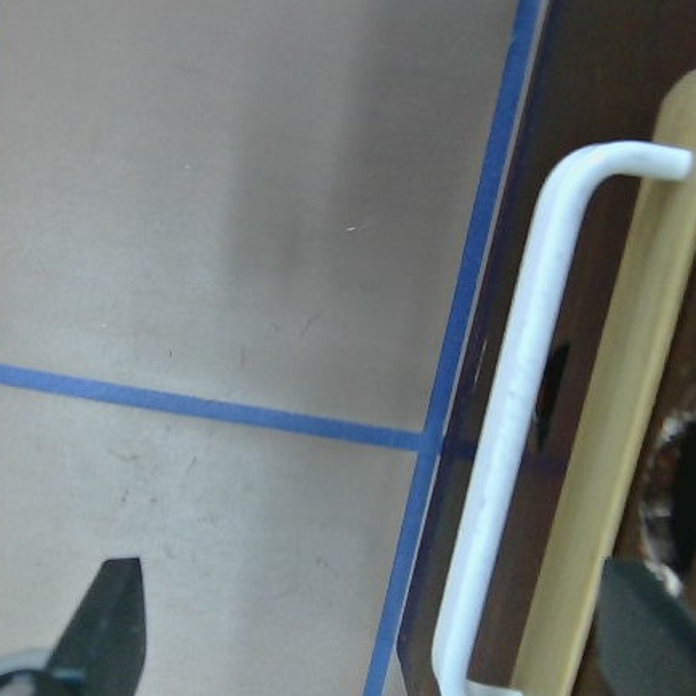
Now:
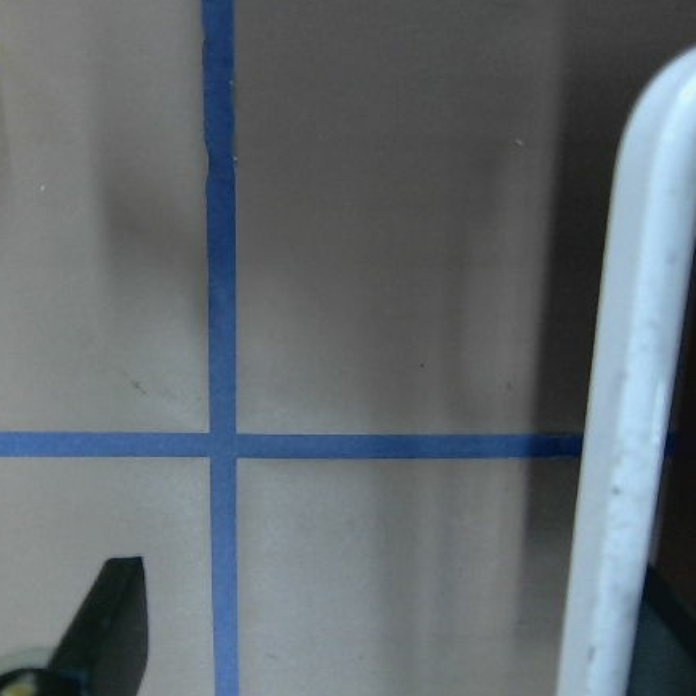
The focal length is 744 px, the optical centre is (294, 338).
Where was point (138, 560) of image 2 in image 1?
on the gripper
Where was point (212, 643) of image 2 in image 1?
out of view
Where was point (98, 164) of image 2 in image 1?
out of view
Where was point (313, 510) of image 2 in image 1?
[8, 429]
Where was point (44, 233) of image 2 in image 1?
out of view
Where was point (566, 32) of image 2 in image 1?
[226, 94]
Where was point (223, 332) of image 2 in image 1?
out of view
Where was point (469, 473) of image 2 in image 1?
[134, 419]
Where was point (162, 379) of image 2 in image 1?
out of view
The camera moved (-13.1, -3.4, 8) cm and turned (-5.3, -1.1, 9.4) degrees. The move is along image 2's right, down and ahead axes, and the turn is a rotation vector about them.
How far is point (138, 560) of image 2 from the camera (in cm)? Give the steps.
Match in image 1: it moves with the camera, so can't triangulate
Depth ≈ 14.5 cm
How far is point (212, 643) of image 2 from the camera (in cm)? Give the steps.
Match in image 1: out of view, so can't triangulate
Depth ≈ 29.9 cm
